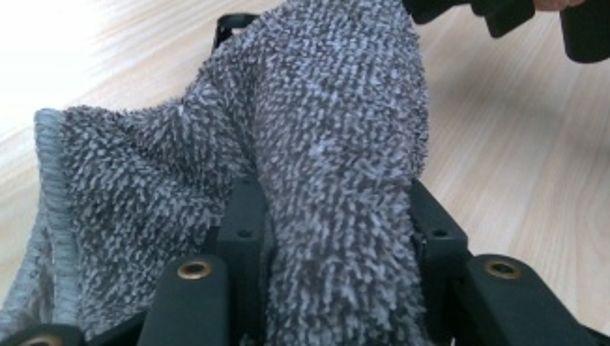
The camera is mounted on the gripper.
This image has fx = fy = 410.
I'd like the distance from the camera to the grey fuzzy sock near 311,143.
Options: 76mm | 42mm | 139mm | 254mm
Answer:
76mm
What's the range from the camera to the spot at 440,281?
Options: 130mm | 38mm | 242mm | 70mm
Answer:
70mm
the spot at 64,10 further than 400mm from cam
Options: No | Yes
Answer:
No
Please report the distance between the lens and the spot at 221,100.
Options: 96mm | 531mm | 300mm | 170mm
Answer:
96mm
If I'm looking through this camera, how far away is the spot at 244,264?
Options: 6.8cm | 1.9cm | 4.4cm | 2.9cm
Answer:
6.8cm
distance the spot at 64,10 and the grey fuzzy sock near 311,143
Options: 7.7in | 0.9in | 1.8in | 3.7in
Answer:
7.7in
